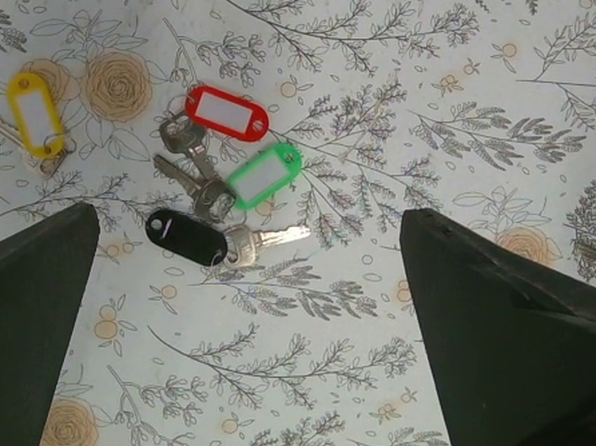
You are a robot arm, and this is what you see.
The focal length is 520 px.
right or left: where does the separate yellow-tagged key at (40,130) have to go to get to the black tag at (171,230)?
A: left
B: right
B
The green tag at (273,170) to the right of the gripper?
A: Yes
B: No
A
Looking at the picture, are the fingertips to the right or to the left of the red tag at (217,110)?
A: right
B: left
A
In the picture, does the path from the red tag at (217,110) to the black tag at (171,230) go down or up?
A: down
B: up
A
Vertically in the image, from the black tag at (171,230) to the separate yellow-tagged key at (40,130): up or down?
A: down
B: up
B
